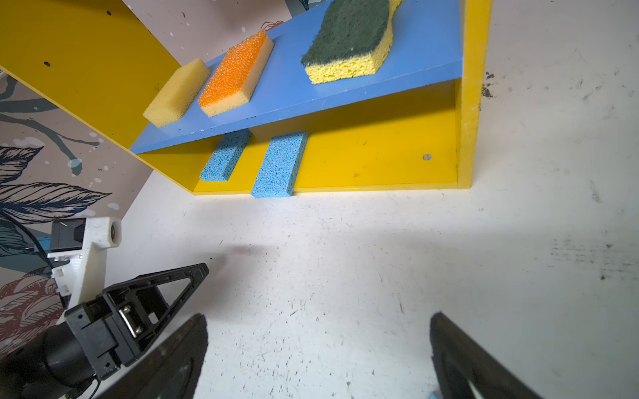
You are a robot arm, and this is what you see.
How far must the end effector move forward until its tips are level with the orange-topped? (in inches) No need to be exact. Digits only.

8

How far must the end effector move forward until its tips are level with the blue sponge at x=283, y=158? (in inches) No need to be exact. Digits only.

12

Report the horizontal and vertical correction that brings the gripper in line with the orange-topped. (in inches) No need to be exact.

4 to the left / 3 up

